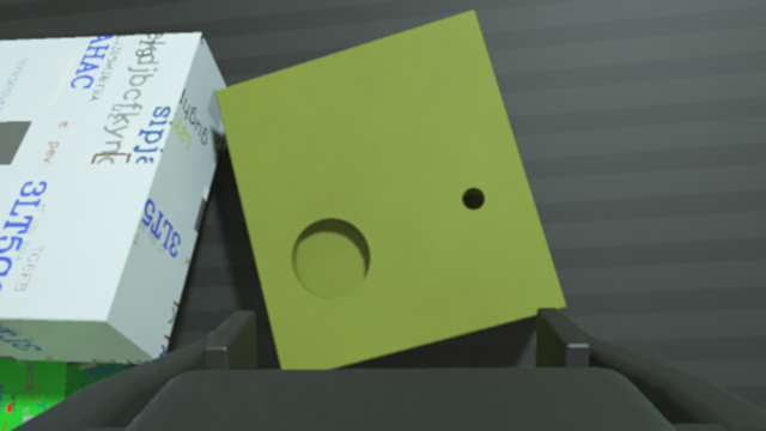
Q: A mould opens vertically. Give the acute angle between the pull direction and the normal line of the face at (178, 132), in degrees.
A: 90
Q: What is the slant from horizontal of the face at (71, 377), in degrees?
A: 88
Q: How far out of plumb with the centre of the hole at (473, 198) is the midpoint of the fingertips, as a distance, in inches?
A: 2.1
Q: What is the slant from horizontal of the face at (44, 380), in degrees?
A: 0
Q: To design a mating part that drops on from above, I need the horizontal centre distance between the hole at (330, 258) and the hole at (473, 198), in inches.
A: 2.4
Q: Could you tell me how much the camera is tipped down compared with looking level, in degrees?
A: 80
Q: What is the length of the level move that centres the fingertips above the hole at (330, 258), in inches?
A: 1.6
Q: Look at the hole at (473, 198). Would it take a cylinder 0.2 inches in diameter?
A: Yes.
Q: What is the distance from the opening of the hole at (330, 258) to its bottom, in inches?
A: 0.3
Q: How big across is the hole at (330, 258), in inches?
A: 1.3
